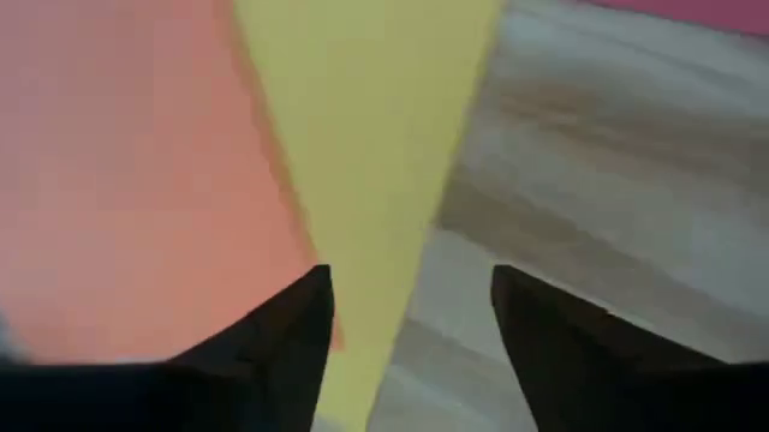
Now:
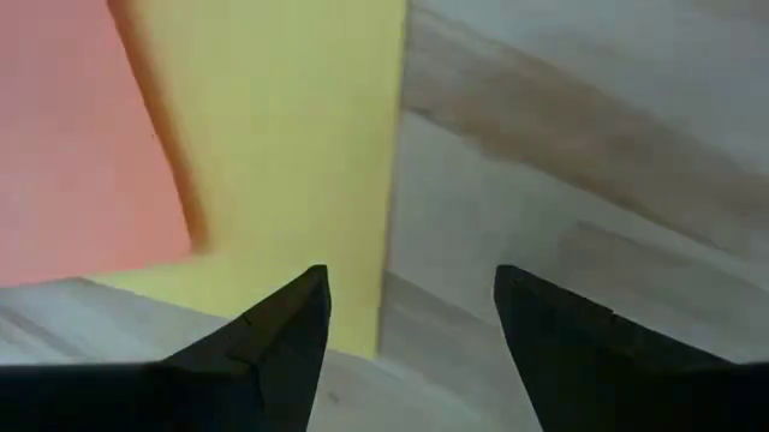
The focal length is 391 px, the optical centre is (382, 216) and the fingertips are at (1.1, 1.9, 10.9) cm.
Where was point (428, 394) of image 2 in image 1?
[453, 412]
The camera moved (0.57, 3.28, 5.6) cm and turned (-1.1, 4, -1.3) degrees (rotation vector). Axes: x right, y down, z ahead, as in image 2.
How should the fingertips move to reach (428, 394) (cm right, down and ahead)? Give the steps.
Same point in image 1: (453, 412)
Lens distortion: small
Without the rotation = (453, 412) rotated by (1.1, -4, 1.3) degrees = (420, 402)
Disparity in x = 420 - 428 = -8 px, too small to triangulate
Depth ≈ 12.3 cm
Right of the camera = (x - centre x) * depth / focal length = (428 - 382) * 12.3 / 391 = 1.4 cm
Down from the camera = (y - centre y) * depth / focal length = (394 - 216) * 12.3 / 391 = 5.6 cm
Offset = (right, down, depth) - fingertips = (1.4, 5.6, 12.3) - (1.1, 1.9, 10.9) = (0.3, 3.7, 1.4) cm
If I closed now, would that point be between the fingertips? no
